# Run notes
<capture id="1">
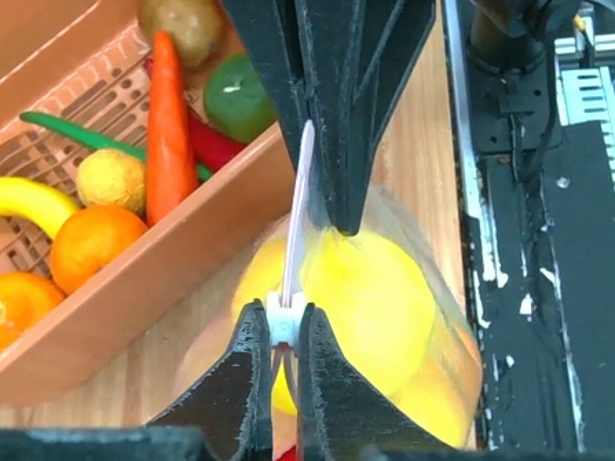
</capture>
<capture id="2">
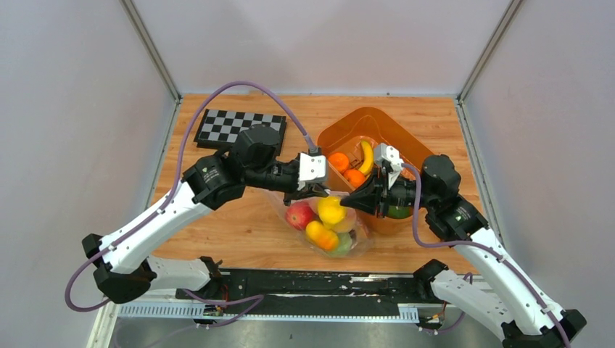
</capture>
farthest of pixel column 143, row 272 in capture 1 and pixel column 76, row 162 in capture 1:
pixel column 76, row 162 in capture 1
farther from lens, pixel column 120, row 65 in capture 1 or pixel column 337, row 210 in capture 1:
pixel column 120, row 65 in capture 1
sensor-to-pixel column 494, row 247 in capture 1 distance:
477 millimetres
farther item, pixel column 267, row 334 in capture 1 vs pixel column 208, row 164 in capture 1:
pixel column 208, row 164 in capture 1
